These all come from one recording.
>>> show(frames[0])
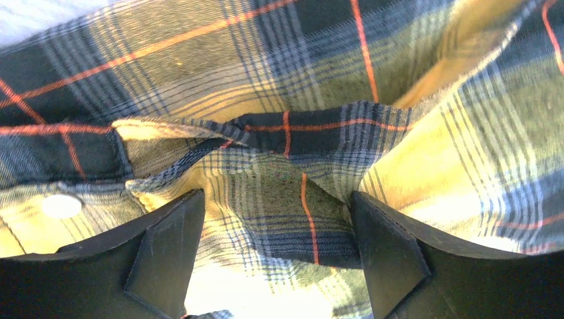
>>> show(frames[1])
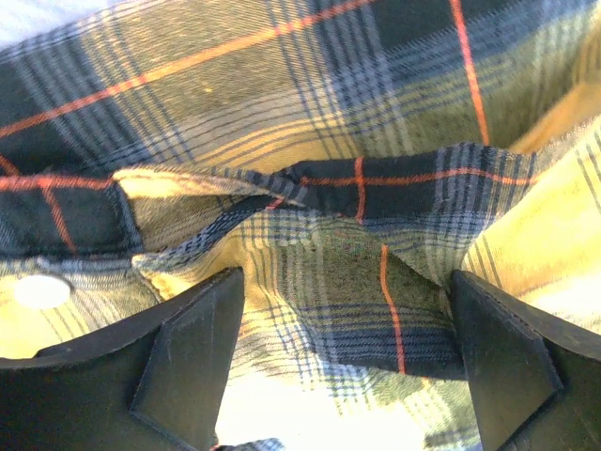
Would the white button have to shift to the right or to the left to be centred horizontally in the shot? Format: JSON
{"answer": "right"}
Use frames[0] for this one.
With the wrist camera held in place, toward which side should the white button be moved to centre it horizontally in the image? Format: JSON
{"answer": "right"}
